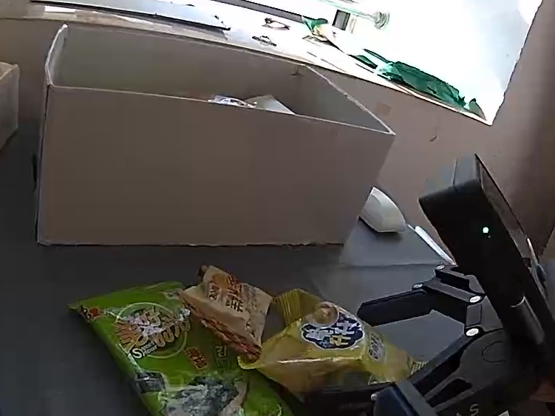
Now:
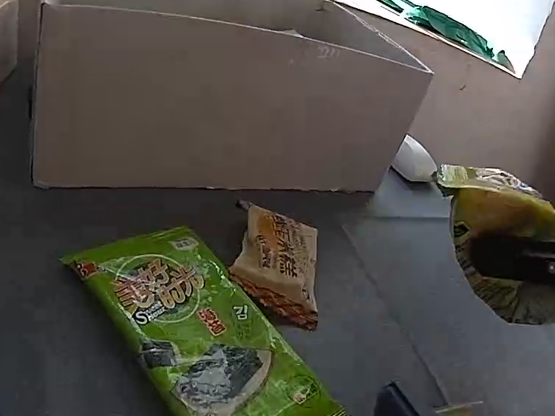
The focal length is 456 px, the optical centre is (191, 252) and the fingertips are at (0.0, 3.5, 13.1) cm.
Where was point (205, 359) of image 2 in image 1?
[190, 387]
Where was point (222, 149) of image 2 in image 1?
[204, 210]
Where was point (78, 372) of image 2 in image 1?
[79, 396]
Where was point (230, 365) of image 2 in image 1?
[211, 393]
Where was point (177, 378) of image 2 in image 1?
[166, 401]
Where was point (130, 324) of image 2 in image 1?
[127, 358]
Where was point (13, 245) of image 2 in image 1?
[23, 293]
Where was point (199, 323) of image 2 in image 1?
[185, 358]
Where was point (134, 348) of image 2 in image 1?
[130, 377]
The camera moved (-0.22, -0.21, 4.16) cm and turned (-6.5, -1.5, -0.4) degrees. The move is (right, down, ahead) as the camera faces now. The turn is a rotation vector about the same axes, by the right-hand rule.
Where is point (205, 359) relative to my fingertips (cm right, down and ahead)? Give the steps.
Same point in image 1: (190, 387)
Lens distortion: too large to triangulate
Estimated depth ≈ 19.8 cm
Right of the camera = (x - centre x) * depth / focal length = (205 - 191) * 19.8 / 456 = 0.6 cm
Down from the camera = (y - centre y) * depth / focal length = (359 - 252) * 19.8 / 456 = 4.6 cm
From the fingertips = (right, down, depth) - fingertips = (0.6, 4.6, 19.8) - (0.0, 3.5, 13.1) = (0.6, 1.1, 6.7) cm
Would closing now pinch that exact spot? no
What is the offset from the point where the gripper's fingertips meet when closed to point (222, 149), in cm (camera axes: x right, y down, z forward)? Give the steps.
Same point in image 1: (204, 210)
Lens distortion: small
Without the rotation = (204, 210) rotated by (6.5, 1.5, 0.4) degrees = (217, 157)
Disparity in y = 157 - 149 = 8 px, too small to triangulate
Estimated depth ≈ 29.9 cm
Right of the camera ≈ 2.1 cm
Down from the camera ≈ -6.9 cm
From the fingertips = (right, down, depth) - fingertips = (2.1, -6.9, 29.9) - (0.0, 3.5, 13.1) = (2.1, -10.4, 16.8) cm
Would closing now pinch that exact spot? no
